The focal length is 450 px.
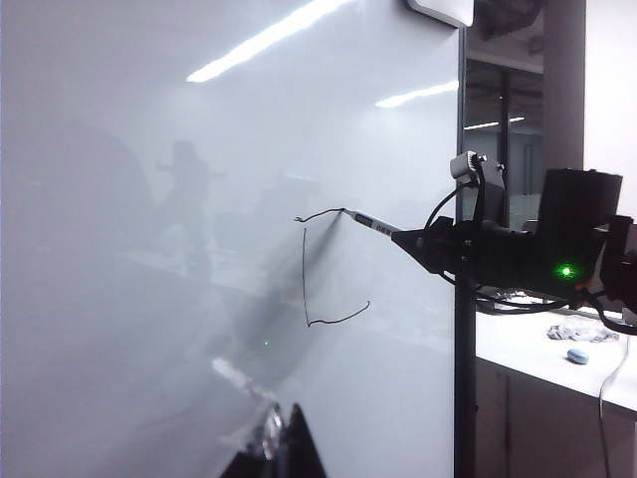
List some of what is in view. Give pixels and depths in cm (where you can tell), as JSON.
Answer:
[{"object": "white counter", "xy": [528, 349], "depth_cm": 134.7}, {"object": "pen", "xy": [370, 224]}]

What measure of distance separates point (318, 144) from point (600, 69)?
3086 mm

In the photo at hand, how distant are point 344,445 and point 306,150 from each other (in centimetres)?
40.0

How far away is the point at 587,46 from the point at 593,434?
2612mm

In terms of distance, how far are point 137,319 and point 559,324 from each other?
1.505 m

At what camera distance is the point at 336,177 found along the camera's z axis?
0.577m

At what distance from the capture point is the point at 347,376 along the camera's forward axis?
0.611 metres

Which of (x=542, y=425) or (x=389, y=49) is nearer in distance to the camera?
(x=389, y=49)

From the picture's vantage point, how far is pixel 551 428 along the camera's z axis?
1.461 meters

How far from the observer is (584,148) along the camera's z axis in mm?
2988

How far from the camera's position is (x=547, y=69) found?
322.7 cm

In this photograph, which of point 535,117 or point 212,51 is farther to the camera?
point 535,117

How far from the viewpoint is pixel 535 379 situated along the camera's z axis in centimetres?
115.3

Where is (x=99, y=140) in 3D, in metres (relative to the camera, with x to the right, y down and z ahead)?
(-0.206, -0.090, 0.411)

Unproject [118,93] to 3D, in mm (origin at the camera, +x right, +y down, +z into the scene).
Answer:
(-191, -135, 417)

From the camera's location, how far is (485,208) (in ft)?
1.444

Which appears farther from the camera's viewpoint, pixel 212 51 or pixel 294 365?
pixel 294 365

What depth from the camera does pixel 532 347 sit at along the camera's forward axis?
1365 millimetres
